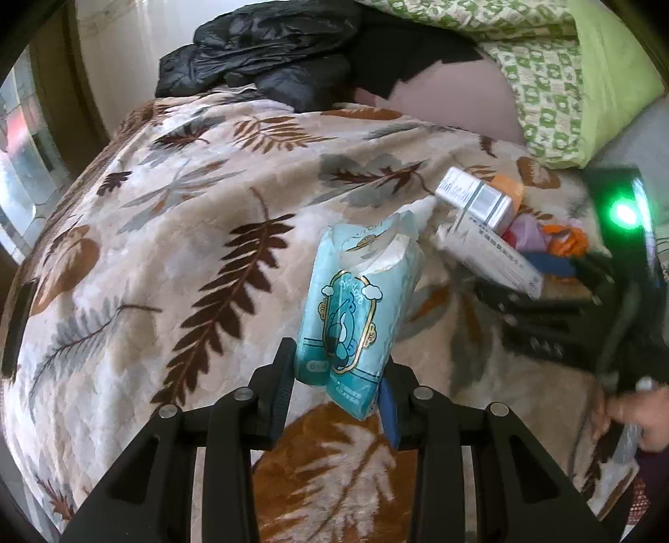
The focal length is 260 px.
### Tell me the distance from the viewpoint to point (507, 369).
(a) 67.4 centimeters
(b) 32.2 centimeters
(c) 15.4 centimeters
(c) 15.4 centimeters

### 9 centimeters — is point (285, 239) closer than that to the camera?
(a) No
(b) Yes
(a) No

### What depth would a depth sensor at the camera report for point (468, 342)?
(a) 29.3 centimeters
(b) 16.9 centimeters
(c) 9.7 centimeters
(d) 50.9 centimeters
(b) 16.9 centimeters

